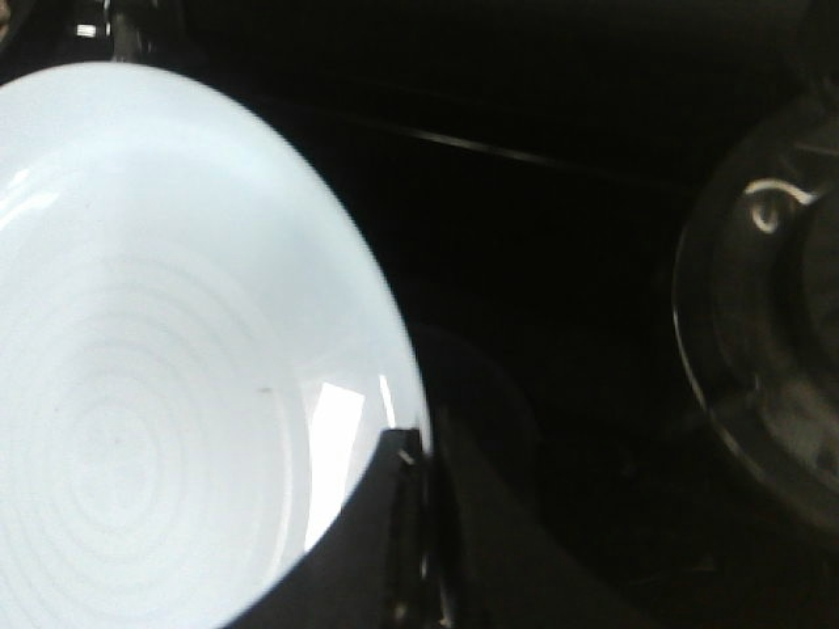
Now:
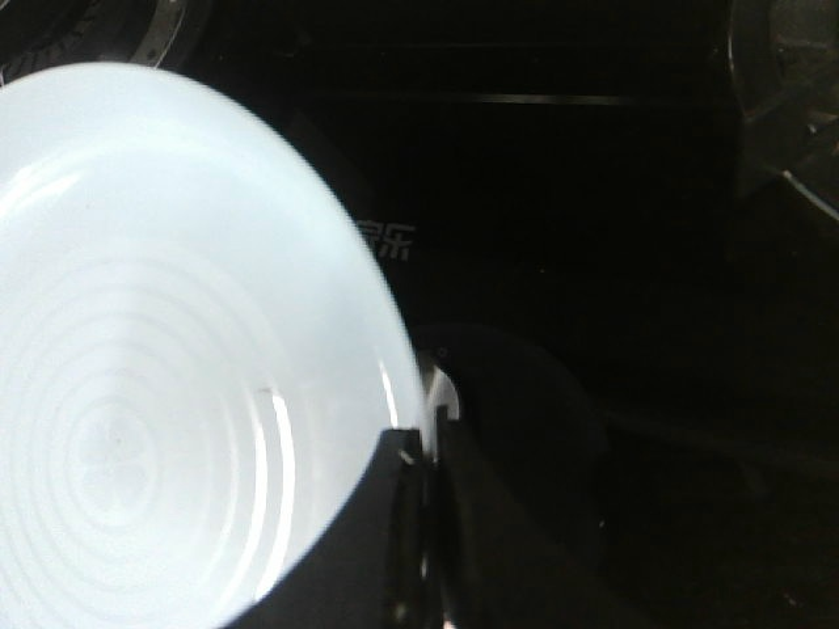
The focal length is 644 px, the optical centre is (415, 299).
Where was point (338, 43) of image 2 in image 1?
hidden
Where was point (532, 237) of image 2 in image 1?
[472, 423]
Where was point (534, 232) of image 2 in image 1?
[474, 418]
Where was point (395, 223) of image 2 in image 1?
hidden
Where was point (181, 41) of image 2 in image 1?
hidden
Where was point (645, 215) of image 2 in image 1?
[579, 424]
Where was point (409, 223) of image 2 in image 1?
hidden
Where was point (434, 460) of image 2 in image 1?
on the gripper
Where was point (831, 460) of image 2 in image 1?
out of view
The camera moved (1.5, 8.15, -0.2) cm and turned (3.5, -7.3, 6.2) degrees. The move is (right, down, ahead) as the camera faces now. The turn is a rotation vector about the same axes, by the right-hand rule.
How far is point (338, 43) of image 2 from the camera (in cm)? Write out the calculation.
Same point in image 1: hidden, so can't triangulate
Estimated depth ≈ 30.2 cm
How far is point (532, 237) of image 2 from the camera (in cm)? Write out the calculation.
Same point in image 1: (472, 423)
Lens distortion: small
Without the rotation = (472, 423) rotated by (-3.5, 7.3, -6.2) degrees = (573, 456)
Parallax in y = 456 - 237 = 219 px
Pixels from centre = 456 - 299 = 157 px
Depth = (focal length · move down - pixels from centre · move ahead) / parallax = (644 · 8.15 - 157 · (-0.2)) / 219 = (5248.6 - (-31.4)) / 219 = 5280 / 219 = 24.1 cm
